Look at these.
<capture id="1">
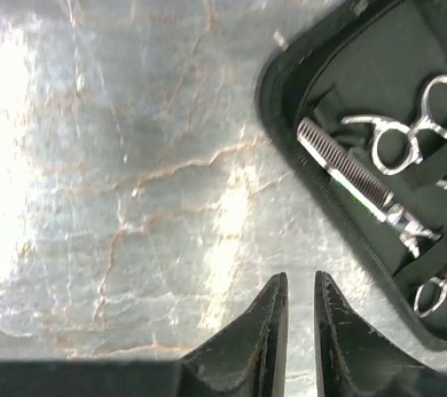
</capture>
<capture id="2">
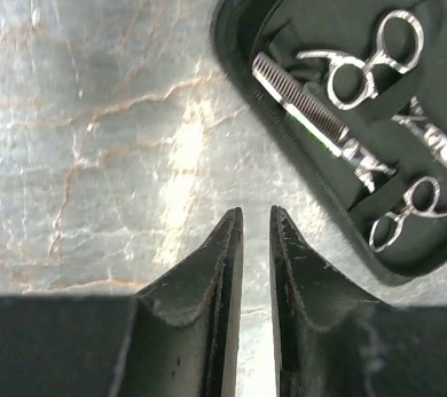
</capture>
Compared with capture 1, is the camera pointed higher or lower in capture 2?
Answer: Lower
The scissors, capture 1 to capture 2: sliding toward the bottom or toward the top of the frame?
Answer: Toward the top
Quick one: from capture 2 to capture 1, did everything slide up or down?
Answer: Down
